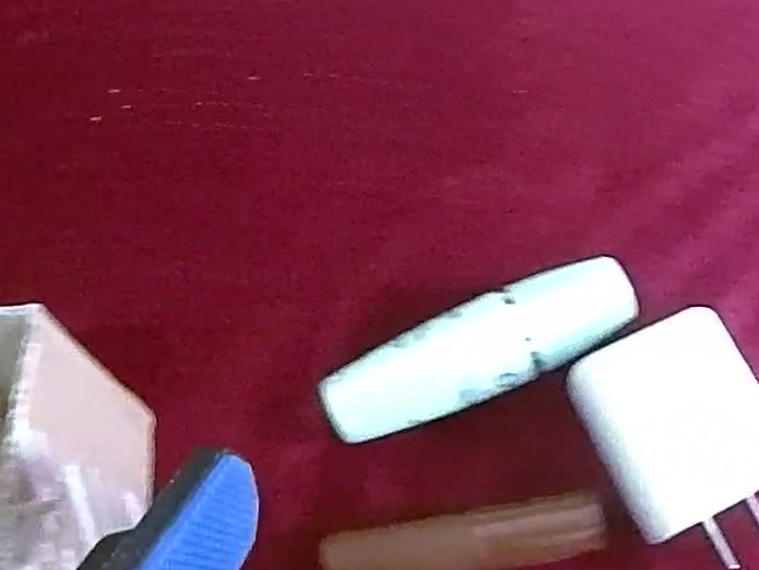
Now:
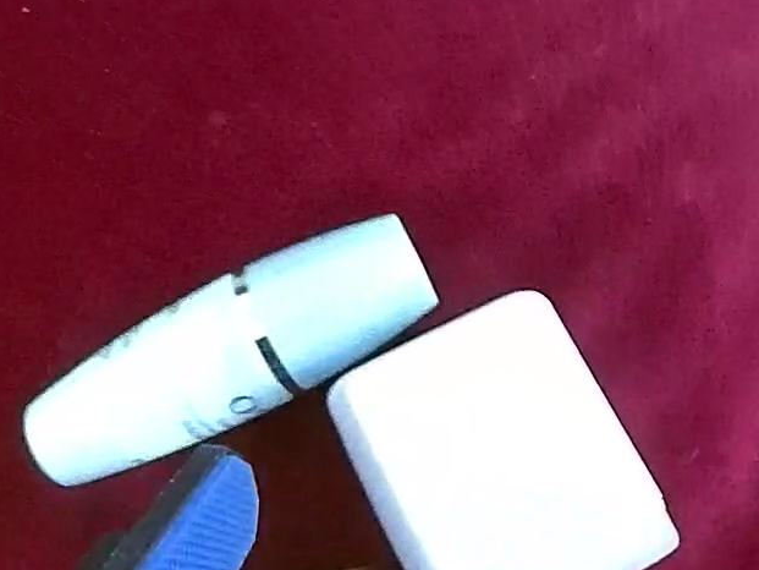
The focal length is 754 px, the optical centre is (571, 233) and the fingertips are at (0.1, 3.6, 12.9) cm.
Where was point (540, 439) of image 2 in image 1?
[715, 394]
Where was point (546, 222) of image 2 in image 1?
[698, 262]
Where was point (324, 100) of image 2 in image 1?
[527, 171]
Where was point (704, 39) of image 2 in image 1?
out of view
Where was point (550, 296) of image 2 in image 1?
[714, 309]
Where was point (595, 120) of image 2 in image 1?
[727, 197]
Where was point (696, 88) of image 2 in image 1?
out of view
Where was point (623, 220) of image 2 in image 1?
[749, 264]
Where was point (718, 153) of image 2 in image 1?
out of view
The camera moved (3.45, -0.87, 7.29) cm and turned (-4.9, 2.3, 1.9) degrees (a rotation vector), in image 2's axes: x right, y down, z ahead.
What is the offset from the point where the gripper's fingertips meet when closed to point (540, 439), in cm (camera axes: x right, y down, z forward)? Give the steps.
Match in image 1: (715, 394)
Lens distortion: small
With the camera's turn undone = (715, 394) rotated by (4.9, -2.3, -1.9) degrees = (686, 323)
Shift in x = 686 − 540 = 146 px
Pixels from centre = 686 − 571 = 115 px
Depth = (focal length × move right − pixels from centre × move ahead) ÷ shift = (754 × 3.45 − 115 × 7.29) ÷ 146 = (2601.3 − 838.35) ÷ 146 = 1762.95 ÷ 146 = 12.1 cm
Right of the camera = (x − centre x) × depth ÷ focal length = (540 − 571) × 12.1 ÷ 754 = -0.5 cm
Down from the camera = (y − centre y) × depth ÷ focal length = (439 − 233) × 12.1 ÷ 754 = 3.3 cm
Offset = (right, down, depth) − fingertips = (-0.5, 3.3, 12.1) − (0.1, 3.6, 12.9) = (-0.6, -0.3, -0.8) cm
Between the fingers? yes
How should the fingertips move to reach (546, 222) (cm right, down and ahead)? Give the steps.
Match in image 1: (698, 262)
Lens distortion: small
With the camera's turn undone = (698, 262) rotated by (4.9, -2.3, -1.9) degrees = (667, 194)
Shift in x = 667 − 546 = 121 px
Pixels from centre = 667 − 571 = 96 px
Depth = (focal length × move right − pixels from centre × move ahead) ÷ shift = (754 × 3.45 − 96 × 7.29) ÷ 121 = (2601.3 − 699.84) ÷ 121 = 1901.46 ÷ 121 = 15.7 cm
Right of the camera = (x − centre x) × depth ÷ focal length = (546 − 571) × 15.7 ÷ 754 = -0.5 cm
Down from the camera = (y − centre y) × depth ÷ focal length = (222 − 233) × 15.7 ÷ 754 = -0.2 cm
Offset = (right, down, depth) − fingertips = (-0.5, -0.2, 15.7) − (0.1, 3.6, 12.9) = (-0.6, -3.8, 2.8) cm
Between the fingers? no
